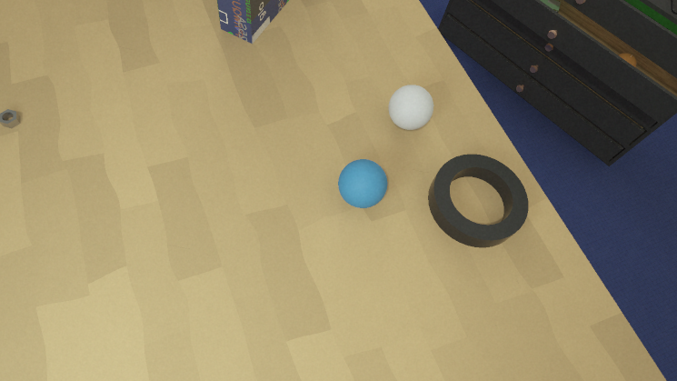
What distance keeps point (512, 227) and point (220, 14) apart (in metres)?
0.469

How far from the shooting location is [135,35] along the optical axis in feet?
2.100

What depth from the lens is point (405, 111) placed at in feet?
1.896

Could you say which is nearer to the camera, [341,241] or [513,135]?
[341,241]

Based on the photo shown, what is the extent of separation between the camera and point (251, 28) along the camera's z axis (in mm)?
632

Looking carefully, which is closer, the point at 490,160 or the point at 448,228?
the point at 448,228

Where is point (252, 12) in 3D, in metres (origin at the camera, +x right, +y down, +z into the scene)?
(-0.113, -0.233, 0.611)

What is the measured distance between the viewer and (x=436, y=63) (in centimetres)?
68.2

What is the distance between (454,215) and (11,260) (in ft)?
1.590

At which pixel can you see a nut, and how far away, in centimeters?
(7,115), 55.5 centimeters

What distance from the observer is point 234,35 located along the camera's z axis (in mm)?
659

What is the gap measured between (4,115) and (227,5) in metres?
0.305

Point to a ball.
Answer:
[363,184]

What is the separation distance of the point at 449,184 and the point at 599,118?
141.0cm

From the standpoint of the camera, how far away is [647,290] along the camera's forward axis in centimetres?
158.8

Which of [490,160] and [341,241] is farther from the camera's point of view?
[490,160]

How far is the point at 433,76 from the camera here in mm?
669

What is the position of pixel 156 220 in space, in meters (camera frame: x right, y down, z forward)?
(-0.205, 0.034, 0.523)

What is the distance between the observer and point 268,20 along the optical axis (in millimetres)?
670
